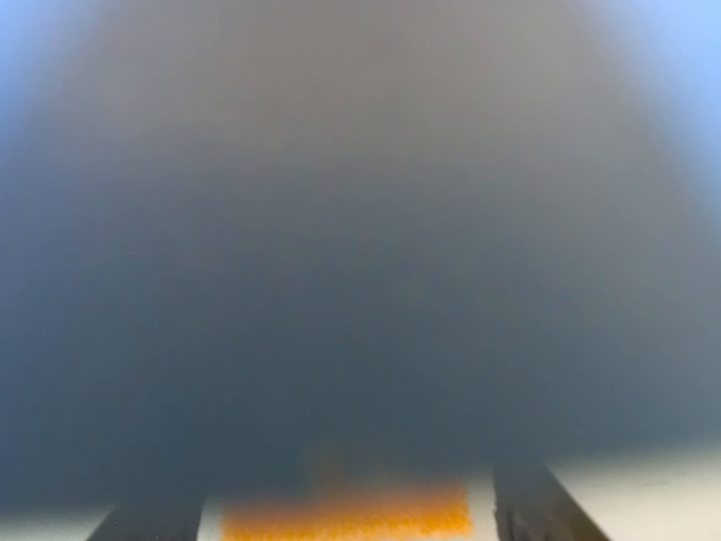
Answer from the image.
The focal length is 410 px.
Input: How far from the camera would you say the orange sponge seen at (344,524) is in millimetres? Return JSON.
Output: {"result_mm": 132}
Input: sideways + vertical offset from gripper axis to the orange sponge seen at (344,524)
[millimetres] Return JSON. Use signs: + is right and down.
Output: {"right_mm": -2, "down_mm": 52}
